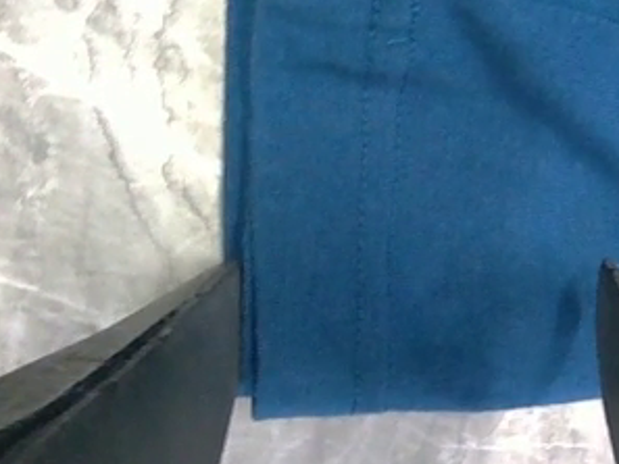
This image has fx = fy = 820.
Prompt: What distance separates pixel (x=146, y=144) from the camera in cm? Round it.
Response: 15 centimeters.

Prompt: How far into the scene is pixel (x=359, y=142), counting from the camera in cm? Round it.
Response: 14 centimeters.

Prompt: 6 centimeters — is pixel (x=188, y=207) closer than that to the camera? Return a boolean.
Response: False

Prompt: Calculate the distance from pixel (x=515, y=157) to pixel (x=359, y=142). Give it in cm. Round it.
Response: 3 centimeters.

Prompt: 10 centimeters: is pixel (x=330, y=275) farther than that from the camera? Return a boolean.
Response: True

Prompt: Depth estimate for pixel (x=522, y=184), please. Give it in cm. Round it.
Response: 15 centimeters.

